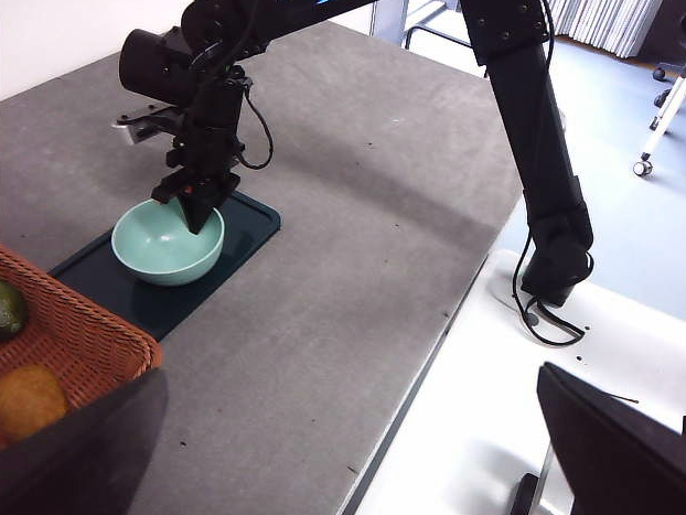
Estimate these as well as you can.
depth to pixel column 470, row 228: 72 centimeters.
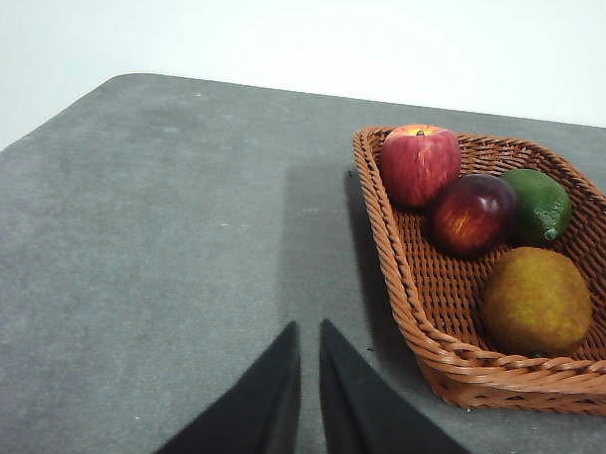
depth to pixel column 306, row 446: 22 centimeters.
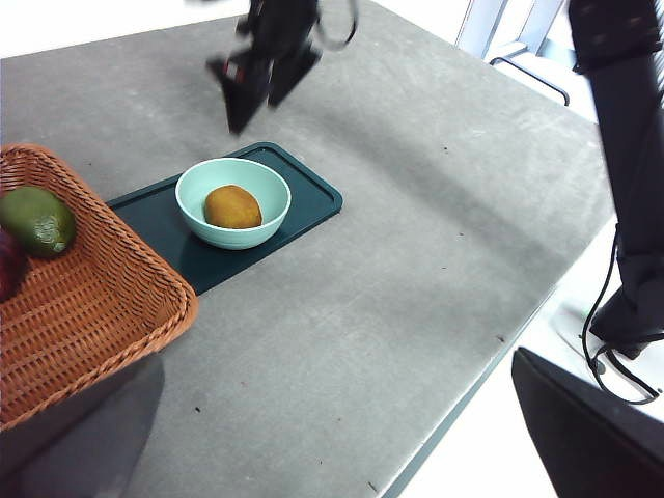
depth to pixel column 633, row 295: 49 centimeters.
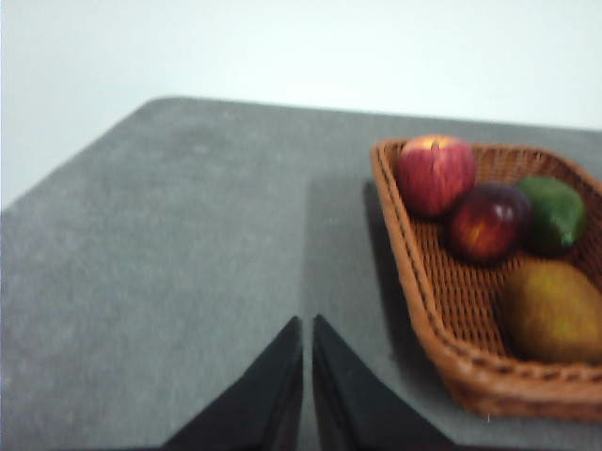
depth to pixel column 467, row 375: 19 centimeters.
